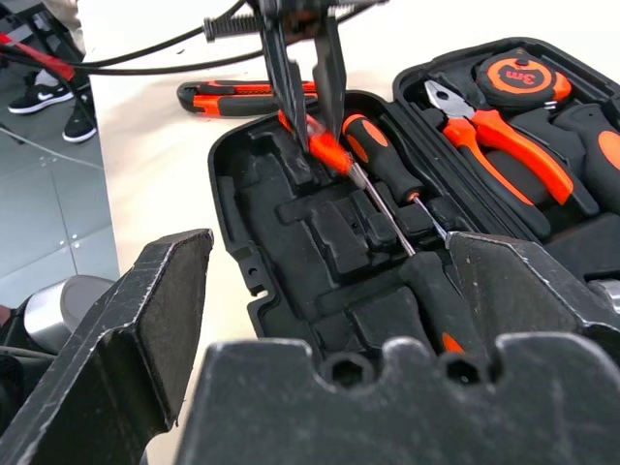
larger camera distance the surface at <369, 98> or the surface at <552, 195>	The surface at <369, 98>.
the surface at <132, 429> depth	62 mm.
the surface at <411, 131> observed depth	262 mm.
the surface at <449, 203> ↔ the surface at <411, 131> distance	62 mm.
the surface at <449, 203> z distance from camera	232 mm.
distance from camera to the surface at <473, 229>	221 mm.
